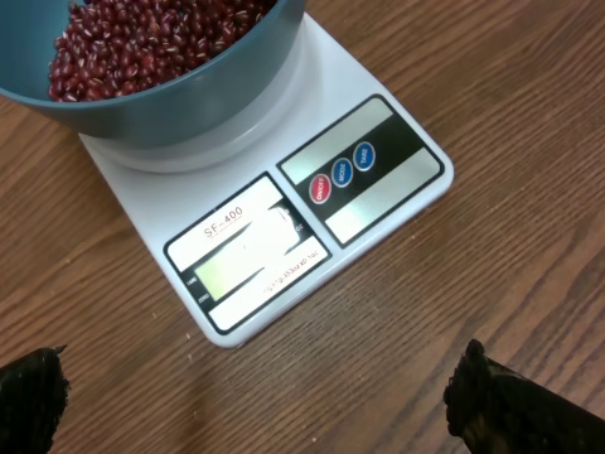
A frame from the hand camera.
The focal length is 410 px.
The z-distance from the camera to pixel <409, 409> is 194 mm.
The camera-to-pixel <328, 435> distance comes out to 192 mm.
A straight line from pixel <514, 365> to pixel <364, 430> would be 76 mm long.
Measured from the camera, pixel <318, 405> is 196 mm away.
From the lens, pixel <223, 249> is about 204 mm away.
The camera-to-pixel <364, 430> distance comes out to 192 mm.
